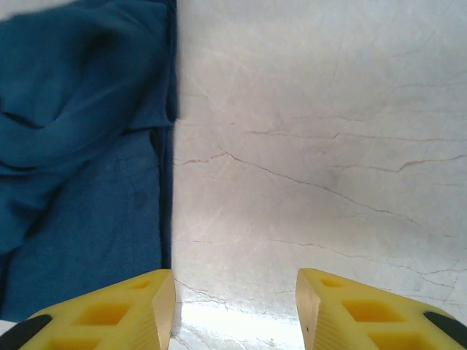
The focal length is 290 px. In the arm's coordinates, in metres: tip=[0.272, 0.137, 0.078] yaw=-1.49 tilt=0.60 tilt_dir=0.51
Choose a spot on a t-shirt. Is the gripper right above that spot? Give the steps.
T-shirt: pixel (80, 146)
Spot straight below the gripper: (268, 249)
Error right in the image ≈ -0.106 m
Error up in the image ≈ 0.060 m
Image right, in the arm's axes = (cos(yaw), sin(yaw)) = (cos(-1.49), sin(-1.49)) = (0.081, -0.997)
Image up, in the arm's axes = (-sin(yaw), cos(yaw)) = (0.997, 0.081)
Move = error right × image right + error up × image up = -0.106 × (0.081, -0.997) + 0.060 × (0.997, 0.081) = (0.051, 0.111) m
Goal = tip + move = (0.272, 0.137) + (0.051, 0.111) = (0.323, 0.248) m
Length of the move = √(0.051² + 0.111²) = 0.122 m
Lined up (within 0.02 m)? 0.122 ≥ 0.02, so no
